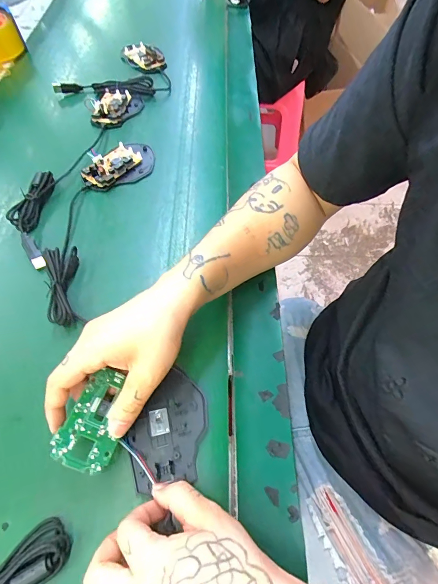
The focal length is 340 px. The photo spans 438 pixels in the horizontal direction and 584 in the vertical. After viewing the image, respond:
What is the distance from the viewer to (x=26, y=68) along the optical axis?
0.651 m

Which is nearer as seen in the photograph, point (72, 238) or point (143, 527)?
point (143, 527)

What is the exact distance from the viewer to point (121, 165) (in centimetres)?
46.2

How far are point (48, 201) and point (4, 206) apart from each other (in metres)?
0.067

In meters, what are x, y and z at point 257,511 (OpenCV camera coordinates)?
(0.030, 0.176, 0.269)

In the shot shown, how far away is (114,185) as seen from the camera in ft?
1.503

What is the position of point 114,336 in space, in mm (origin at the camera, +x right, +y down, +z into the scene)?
(-82, 35, 264)

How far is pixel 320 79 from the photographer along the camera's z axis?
1.257 metres

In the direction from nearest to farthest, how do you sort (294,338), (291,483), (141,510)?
(141,510), (291,483), (294,338)

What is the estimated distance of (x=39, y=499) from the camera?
0.271m

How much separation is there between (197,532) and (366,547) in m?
0.280

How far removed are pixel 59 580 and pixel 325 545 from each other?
29.4 cm

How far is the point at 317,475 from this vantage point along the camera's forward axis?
0.421 metres

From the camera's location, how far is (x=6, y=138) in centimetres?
58.3

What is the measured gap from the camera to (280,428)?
0.299 meters

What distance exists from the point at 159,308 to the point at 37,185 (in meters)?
0.285

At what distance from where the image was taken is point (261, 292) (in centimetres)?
37.0

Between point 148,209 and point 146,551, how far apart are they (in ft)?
1.181

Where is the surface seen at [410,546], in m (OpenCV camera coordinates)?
(0.208, 0.277, 0.366)

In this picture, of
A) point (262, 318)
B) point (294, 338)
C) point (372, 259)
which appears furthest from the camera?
point (372, 259)

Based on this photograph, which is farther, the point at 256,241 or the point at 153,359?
the point at 256,241

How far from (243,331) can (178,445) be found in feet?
0.410

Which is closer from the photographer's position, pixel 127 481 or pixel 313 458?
pixel 127 481
